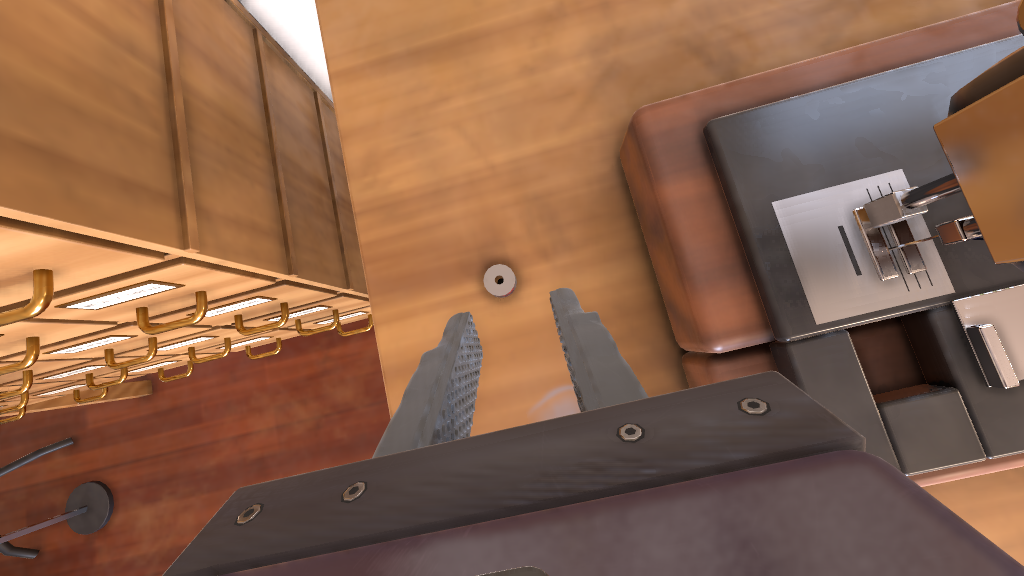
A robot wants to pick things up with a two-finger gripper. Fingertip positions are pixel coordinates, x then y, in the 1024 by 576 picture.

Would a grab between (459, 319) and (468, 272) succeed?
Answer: No

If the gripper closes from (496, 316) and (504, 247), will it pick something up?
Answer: Yes

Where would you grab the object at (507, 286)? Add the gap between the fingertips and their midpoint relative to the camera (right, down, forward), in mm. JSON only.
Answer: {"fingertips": [[476, 302], [523, 259]], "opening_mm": 42, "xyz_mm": [-8, -5, 249]}

